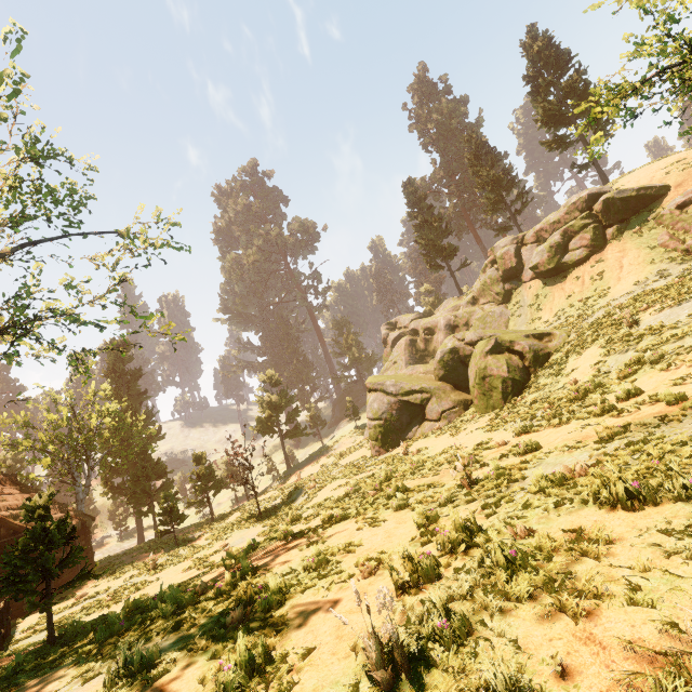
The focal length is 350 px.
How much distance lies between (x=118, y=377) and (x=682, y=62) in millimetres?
49307

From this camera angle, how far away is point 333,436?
5112cm

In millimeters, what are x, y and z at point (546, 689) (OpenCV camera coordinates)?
(1424, 2438, 2457)

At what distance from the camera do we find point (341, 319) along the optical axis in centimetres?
6153

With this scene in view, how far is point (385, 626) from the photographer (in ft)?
9.58

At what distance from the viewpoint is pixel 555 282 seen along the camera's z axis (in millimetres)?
24156

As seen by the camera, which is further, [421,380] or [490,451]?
[421,380]

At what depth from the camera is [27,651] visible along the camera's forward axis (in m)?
8.73

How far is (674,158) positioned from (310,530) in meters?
30.1

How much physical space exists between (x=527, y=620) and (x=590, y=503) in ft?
8.44

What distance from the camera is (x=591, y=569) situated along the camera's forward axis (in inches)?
141

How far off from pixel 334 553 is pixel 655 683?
19.0 feet

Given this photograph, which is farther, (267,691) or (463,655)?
(267,691)

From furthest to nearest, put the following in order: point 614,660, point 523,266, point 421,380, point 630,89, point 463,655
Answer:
point 523,266, point 421,380, point 630,89, point 463,655, point 614,660

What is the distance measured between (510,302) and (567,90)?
17.6m

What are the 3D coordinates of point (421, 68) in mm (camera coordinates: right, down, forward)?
(12448, -45940, 57312)

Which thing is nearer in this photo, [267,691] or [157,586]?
[267,691]

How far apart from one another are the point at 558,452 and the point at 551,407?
5484 millimetres

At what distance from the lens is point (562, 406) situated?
1193 cm

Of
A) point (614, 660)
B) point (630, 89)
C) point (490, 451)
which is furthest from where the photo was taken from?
point (490, 451)

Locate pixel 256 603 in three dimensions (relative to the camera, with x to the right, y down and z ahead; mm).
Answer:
(-1460, 4221, 5664)

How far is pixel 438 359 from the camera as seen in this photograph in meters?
22.4

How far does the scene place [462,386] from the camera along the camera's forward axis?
21.9 meters
